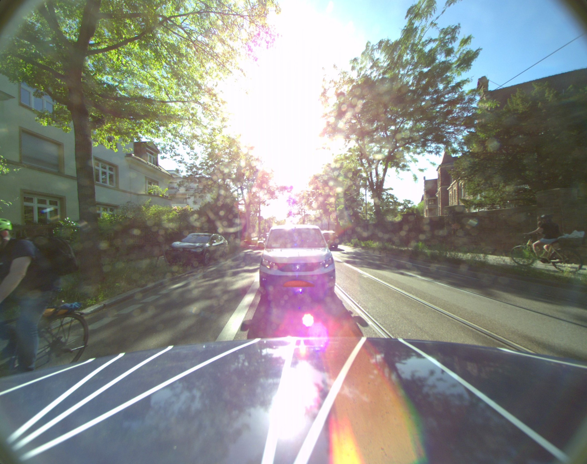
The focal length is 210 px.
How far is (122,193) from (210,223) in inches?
419

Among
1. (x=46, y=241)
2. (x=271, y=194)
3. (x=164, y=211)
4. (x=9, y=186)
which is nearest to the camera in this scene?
(x=46, y=241)

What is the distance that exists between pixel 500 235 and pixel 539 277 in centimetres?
472

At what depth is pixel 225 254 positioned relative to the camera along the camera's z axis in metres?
13.2

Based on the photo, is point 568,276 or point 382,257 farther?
point 382,257

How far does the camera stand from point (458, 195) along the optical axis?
42.3m

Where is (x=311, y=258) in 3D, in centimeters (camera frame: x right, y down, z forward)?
(39, 56, 473)

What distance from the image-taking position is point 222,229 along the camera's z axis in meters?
27.5

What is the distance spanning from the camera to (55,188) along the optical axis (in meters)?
12.0

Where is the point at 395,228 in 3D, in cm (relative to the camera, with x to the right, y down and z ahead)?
(952, -53, 1948)

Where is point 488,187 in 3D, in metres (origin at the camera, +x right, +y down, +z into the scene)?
(15.50, -3.74, 16.50)

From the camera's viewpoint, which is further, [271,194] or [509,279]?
[271,194]

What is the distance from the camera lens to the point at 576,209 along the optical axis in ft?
24.0

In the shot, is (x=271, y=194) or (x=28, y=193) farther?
(x=271, y=194)

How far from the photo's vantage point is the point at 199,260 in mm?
9796

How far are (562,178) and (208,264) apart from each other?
19.8m

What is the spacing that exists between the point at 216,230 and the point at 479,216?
2650 cm

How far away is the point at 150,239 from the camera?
13.2 meters

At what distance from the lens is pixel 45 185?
11.5m

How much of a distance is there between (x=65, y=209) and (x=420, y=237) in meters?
23.9

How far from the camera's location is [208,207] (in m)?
27.7

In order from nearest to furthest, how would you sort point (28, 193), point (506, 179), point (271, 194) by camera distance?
point (28, 193)
point (506, 179)
point (271, 194)

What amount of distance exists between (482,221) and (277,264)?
1217 centimetres
